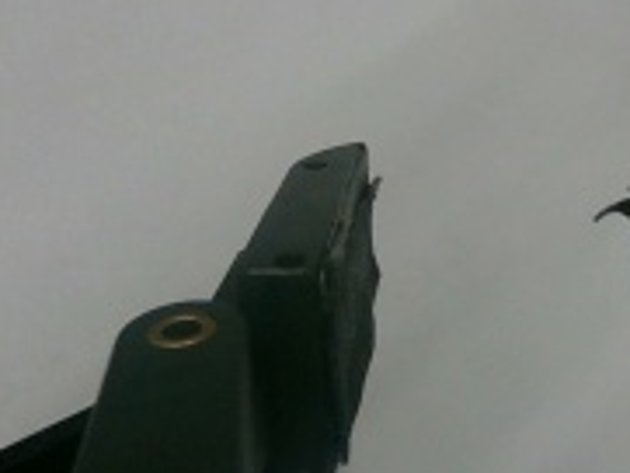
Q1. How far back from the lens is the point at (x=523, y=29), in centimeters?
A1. about 23.1 cm

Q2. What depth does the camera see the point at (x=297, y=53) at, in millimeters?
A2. about 235 mm

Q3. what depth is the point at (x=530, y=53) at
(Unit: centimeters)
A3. about 22.7 cm

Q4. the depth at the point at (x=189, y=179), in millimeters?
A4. about 222 mm

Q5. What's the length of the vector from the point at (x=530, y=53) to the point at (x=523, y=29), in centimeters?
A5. about 0.9 cm

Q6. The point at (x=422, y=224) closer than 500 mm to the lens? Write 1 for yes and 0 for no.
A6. 1

